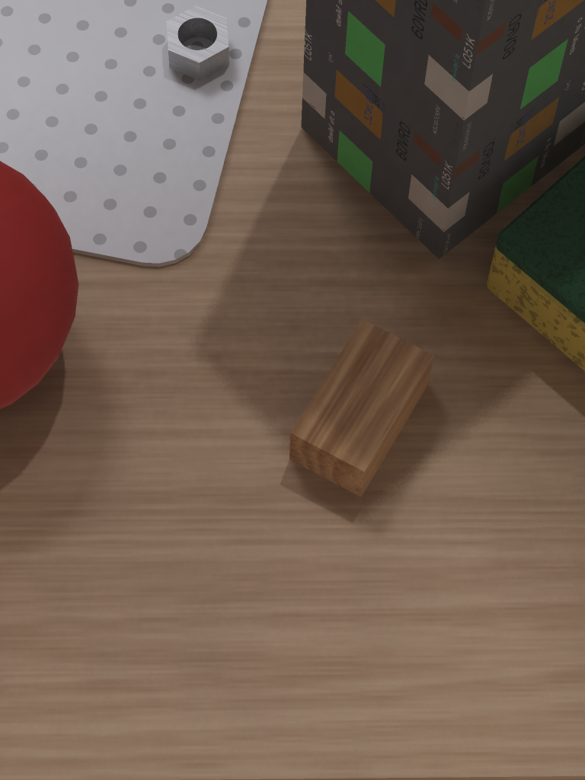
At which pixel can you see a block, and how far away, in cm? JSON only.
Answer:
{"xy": [360, 407], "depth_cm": 53.1}

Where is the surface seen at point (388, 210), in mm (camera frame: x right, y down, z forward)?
(30, -56, 580)

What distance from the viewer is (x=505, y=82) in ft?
1.659

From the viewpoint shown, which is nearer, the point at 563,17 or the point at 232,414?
the point at 563,17

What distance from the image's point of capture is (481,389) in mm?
555

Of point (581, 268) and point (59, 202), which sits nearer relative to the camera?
point (581, 268)

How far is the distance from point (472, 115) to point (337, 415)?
0.303ft

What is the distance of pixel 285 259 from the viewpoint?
57.3 cm

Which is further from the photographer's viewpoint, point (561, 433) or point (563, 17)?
point (561, 433)

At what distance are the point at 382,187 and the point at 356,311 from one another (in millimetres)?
40

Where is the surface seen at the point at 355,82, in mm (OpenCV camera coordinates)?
(18, -89, 542)

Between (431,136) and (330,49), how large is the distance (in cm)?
4.2

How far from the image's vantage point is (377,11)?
0.505m

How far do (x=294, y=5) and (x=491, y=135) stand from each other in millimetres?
117

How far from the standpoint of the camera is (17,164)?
0.583 meters

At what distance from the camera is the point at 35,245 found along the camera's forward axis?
504 millimetres

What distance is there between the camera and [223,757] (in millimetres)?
506

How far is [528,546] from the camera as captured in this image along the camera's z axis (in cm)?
53.4
